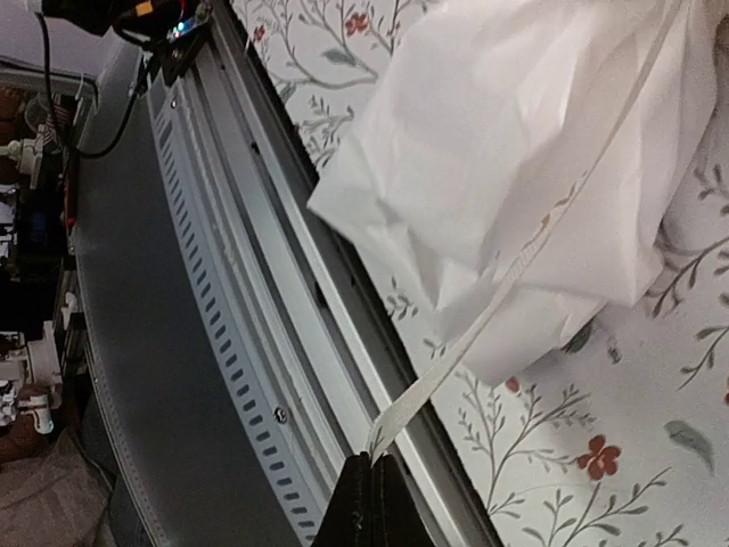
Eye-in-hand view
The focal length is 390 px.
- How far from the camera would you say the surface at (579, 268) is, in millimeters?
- approx. 95mm
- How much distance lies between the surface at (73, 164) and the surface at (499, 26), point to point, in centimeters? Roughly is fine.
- approx. 76cm
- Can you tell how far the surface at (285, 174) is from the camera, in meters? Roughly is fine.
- approx. 0.22m
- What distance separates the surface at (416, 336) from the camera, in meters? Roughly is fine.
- approx. 0.17m
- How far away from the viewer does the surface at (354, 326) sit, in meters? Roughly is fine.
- approx. 0.19m
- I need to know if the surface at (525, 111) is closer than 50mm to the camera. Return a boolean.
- false
